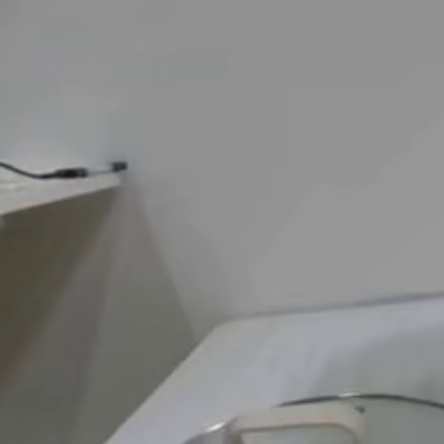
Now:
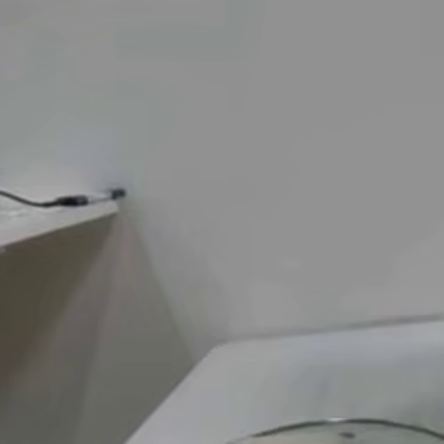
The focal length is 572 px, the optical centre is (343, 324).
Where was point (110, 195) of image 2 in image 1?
[111, 167]
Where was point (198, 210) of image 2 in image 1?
[201, 184]
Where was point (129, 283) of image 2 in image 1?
[131, 260]
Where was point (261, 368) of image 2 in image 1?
[266, 345]
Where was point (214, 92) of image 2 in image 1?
[217, 60]
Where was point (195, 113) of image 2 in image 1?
[197, 82]
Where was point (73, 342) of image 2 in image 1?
[75, 321]
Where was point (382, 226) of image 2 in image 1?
[391, 199]
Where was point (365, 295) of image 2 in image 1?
[373, 271]
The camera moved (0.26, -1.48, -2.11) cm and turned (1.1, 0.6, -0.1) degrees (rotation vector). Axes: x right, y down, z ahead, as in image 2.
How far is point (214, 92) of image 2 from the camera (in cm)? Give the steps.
Same point in image 1: (217, 60)
Lens distortion: small
Without the rotation = (217, 60) rotated by (-1.1, -0.6, 0.1) degrees = (212, 72)
Parallax in y = 72 − 92 = -20 px
Pixels from centre = 72 − 324 = -252 px
Depth = (focal length × move down − pixels from centre × move ahead) / parallax = (572 × (-1.48) − (-252) × (-2.11)) / (-20) = (-846.56 − 531.72) / (-20) = -1378.28 / (-20) = 68.9 cm
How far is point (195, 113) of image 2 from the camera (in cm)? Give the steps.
Same point in image 1: (197, 82)
Lens distortion: small
Without the rotation = (197, 82) rotated by (-1.1, -0.6, 0.1) degrees = (192, 94)
Parallax in y = 94 − 113 = -19 px
Pixels from centre = 94 − 324 = -230 px
Depth = (focal length × move down − pixels from centre × move ahead) / parallax = (572 × (-1.48) − (-230) × (-2.11)) / (-19) = (-846.56 − 485.3) / (-19) = -1331.86 / (-19) = 70.1 cm
